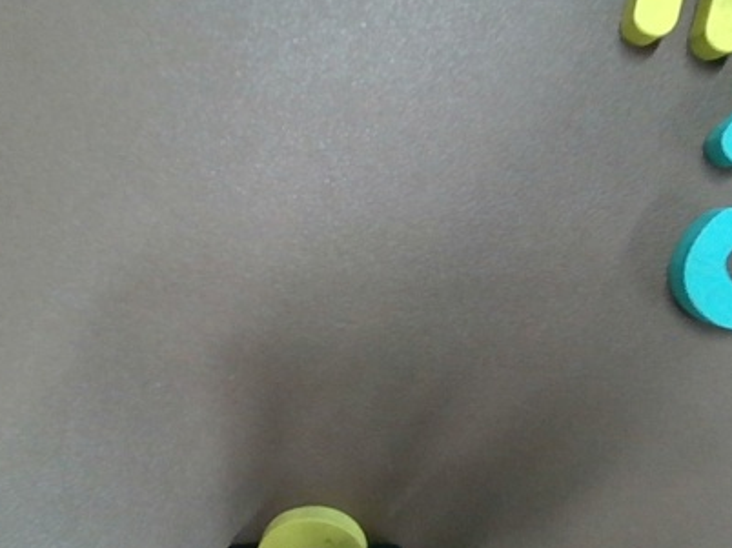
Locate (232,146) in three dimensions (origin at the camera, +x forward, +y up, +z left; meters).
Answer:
(0.147, 0.026, 0.028)

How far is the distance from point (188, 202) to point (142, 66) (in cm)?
2.9

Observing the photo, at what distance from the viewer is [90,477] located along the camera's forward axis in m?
0.150

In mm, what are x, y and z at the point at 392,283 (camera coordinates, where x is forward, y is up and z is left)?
(149, -2, -5)

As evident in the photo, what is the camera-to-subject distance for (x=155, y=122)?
0.146m

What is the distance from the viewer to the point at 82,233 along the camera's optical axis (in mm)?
147

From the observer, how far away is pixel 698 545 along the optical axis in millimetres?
154

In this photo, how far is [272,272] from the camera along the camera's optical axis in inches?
5.83

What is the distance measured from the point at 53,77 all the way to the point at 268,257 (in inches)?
2.24

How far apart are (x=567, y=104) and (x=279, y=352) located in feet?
0.258

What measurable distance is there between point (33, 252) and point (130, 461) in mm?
49

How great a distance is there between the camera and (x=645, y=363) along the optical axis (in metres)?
0.151

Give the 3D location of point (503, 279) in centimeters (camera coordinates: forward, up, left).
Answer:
(14.9, -0.1, -2.9)

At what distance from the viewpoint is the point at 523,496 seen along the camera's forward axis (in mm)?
152

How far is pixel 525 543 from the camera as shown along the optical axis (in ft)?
0.501

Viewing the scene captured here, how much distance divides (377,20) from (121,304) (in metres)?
0.079

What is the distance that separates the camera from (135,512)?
5.92 inches

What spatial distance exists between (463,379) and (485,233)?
3.1 cm
